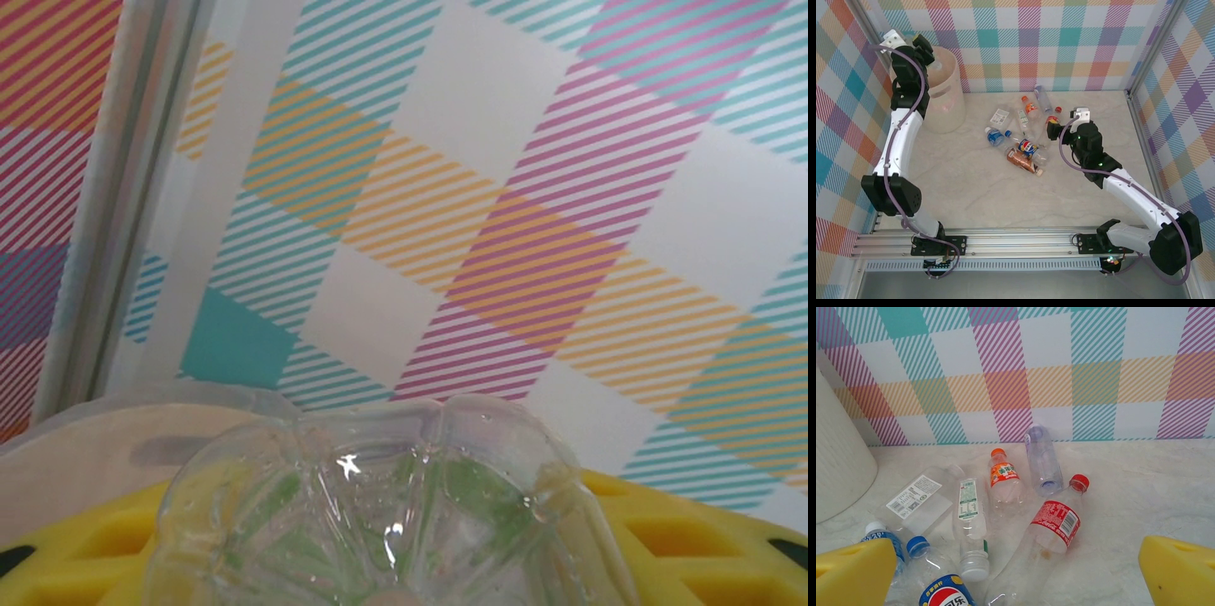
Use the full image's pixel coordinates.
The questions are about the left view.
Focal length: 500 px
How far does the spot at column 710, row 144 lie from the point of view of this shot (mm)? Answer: 294 millimeters
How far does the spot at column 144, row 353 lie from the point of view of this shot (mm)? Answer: 438 millimeters
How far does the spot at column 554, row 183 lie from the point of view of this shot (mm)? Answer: 321 millimeters
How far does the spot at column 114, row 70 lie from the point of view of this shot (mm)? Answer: 326 millimeters
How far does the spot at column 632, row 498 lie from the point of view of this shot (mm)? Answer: 75 millimeters
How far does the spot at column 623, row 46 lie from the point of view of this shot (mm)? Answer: 290 millimeters
